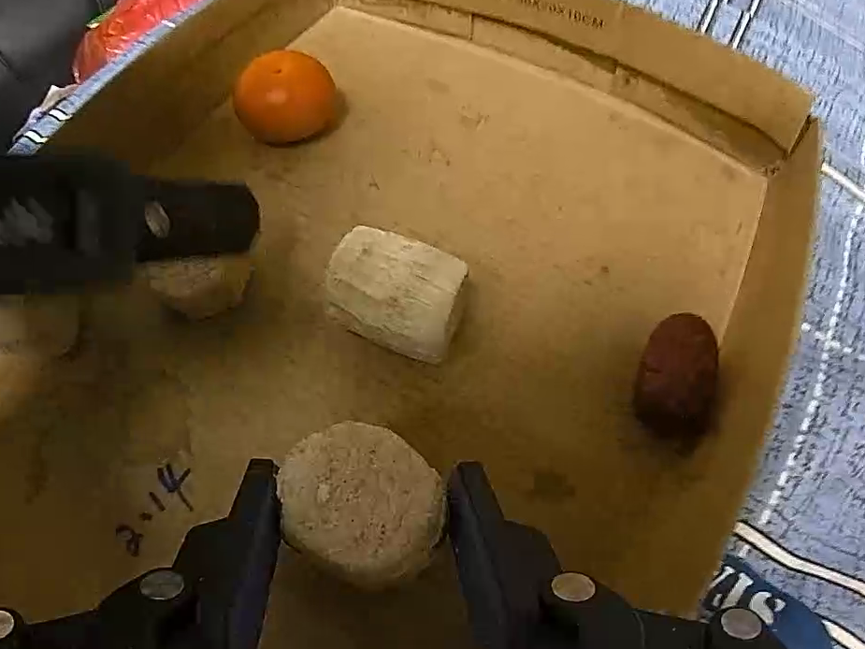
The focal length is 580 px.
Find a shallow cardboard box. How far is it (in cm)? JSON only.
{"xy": [556, 8], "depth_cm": 16.7}
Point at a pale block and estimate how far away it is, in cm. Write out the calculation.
Location: (396, 292)
Edge pixels: (327, 264), (460, 318)
Span in the image = sqrt((460 - 327)^2 + (318 - 264)^2) = 144 px
True span: about 3.3 cm
Distance = focal length * true span / span in the image = 580 * 3.3 / 144 = 13.3 cm
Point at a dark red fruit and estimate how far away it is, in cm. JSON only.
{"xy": [677, 371], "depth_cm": 12.0}
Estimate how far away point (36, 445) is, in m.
0.15
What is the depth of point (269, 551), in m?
0.10
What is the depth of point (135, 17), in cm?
50.0
